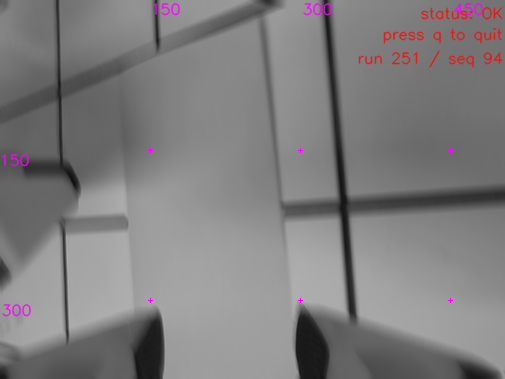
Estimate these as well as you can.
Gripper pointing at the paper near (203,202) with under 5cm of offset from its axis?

Yes.

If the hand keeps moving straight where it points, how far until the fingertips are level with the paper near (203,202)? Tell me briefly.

Still 10.4cm.

